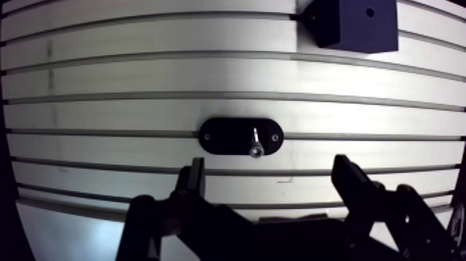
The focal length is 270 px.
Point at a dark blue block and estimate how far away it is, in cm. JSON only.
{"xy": [356, 28], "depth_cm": 23.2}
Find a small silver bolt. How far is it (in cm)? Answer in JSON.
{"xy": [255, 142], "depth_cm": 28.9}
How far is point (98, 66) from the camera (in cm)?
32.1
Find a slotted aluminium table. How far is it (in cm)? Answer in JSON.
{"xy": [104, 83], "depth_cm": 32.6}
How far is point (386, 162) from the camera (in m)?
0.332
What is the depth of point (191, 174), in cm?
14.4
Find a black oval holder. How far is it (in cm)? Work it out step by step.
Pixel: (222, 135)
Edges: (197, 135), (284, 138)
Size in pixels = sqrt((284 - 197)**2 + (138 - 135)**2) = 87 px
Physical size ~ 10.7 cm
Distance from the camera = focal length * physical size / size in pixels = 270 * 10.7 / 87 = 33.2 cm
